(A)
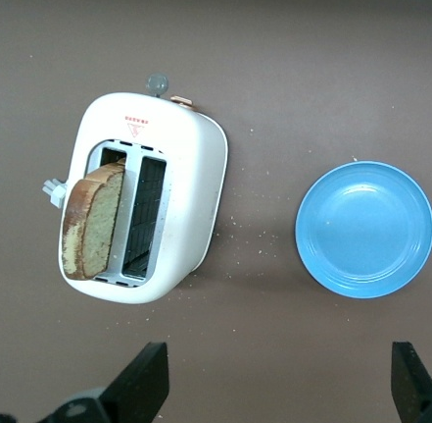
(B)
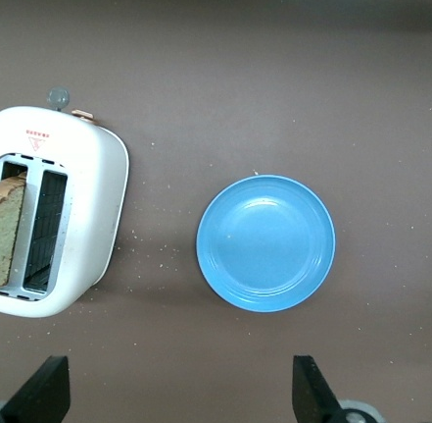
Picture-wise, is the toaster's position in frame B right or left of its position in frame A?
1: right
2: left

2

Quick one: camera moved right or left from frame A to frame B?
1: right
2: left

1

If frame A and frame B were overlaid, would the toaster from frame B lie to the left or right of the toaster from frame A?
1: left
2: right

1

